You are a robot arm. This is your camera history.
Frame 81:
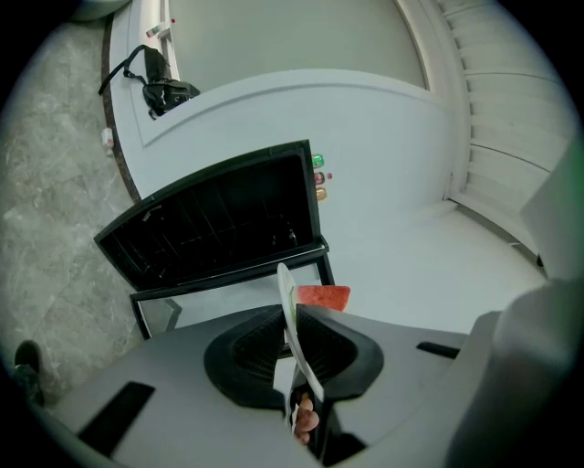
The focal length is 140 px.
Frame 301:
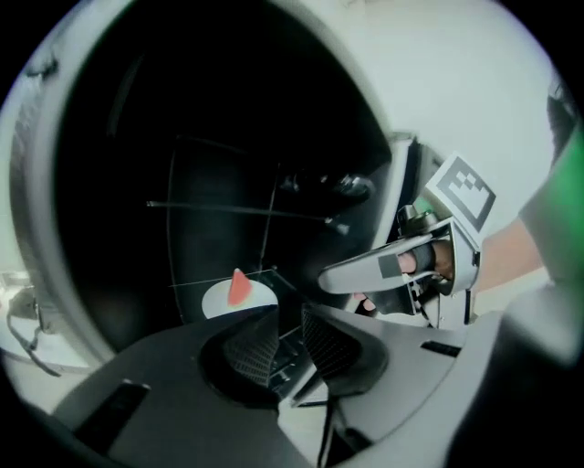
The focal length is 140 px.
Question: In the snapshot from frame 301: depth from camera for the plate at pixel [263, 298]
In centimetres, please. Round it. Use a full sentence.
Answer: From the look of it, the plate at pixel [263, 298] is 30 cm from the camera.

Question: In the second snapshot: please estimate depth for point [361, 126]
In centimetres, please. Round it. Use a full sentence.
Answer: The range from the camera to point [361, 126] is 14 cm.

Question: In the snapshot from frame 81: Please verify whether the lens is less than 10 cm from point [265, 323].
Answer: Yes

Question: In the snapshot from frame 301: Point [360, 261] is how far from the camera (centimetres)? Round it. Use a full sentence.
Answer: The picture puts point [360, 261] at a depth of 11 cm.

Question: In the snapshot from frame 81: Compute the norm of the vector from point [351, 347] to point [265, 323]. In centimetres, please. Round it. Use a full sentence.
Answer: As the crow flies, point [351, 347] to point [265, 323] is 5 cm.

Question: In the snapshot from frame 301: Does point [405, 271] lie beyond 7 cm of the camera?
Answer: Yes

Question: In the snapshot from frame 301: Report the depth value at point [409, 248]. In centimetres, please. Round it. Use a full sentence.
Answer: In camera coordinates, point [409, 248] has a depth of 9 cm.

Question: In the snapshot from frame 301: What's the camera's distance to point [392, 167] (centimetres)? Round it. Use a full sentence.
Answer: The picture puts point [392, 167] at a depth of 19 cm.

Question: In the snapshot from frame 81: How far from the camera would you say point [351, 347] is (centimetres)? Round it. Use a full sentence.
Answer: Seen from the camera, point [351, 347] lies at a depth of 5 cm.

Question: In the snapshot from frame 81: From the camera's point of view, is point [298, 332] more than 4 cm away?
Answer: Yes

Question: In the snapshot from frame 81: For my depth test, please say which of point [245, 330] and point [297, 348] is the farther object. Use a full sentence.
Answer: Comparing point [245, 330] with point [297, 348], the object at greater depth is point [297, 348].

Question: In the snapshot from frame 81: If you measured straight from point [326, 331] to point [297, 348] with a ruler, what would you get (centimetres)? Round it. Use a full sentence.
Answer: distance from point [326, 331] to point [297, 348] is roughly 4 cm

